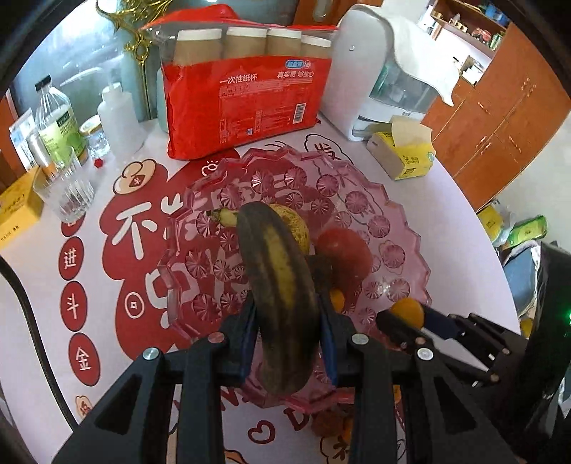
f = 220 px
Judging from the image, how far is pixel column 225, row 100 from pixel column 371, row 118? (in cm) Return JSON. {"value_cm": 27.0}
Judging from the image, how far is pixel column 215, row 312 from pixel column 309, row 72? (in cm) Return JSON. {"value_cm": 35.9}
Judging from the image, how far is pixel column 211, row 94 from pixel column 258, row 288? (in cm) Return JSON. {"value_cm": 25.3}
